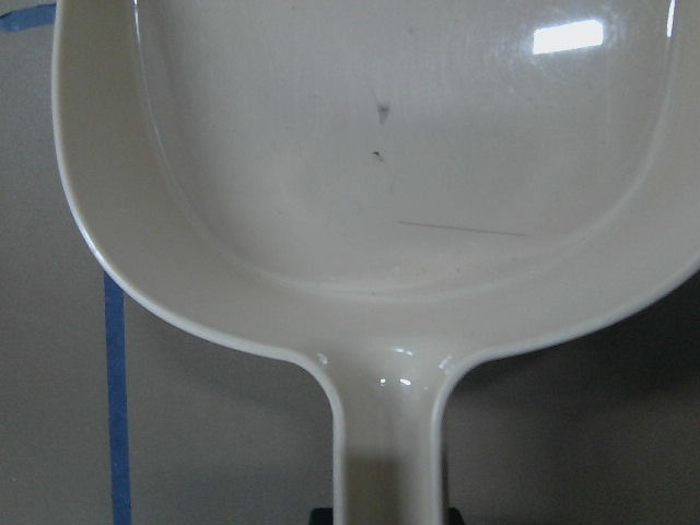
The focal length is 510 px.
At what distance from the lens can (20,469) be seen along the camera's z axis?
0.822 feet

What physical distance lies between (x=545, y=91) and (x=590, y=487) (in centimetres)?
14.9

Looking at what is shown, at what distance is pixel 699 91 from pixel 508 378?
0.393 feet

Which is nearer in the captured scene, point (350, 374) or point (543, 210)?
point (350, 374)

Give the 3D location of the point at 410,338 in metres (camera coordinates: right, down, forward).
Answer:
(0.019, 0.023, 0.157)

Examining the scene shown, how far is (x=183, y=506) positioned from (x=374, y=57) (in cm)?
21.1

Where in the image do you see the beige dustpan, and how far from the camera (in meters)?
[383,165], 0.197 meters

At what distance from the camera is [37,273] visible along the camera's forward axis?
0.245 metres

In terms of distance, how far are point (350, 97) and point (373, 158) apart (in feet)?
0.084

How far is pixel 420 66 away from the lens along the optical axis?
0.195m

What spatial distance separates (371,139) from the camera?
0.651 feet

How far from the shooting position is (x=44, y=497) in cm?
24.8

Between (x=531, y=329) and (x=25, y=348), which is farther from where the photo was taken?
(x=25, y=348)

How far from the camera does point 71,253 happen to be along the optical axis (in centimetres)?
24.0

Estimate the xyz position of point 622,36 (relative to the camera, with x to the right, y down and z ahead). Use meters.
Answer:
(0.098, -0.082, 0.182)

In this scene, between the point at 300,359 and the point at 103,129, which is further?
the point at 103,129

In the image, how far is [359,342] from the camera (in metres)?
0.158

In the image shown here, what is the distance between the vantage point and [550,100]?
0.615ft
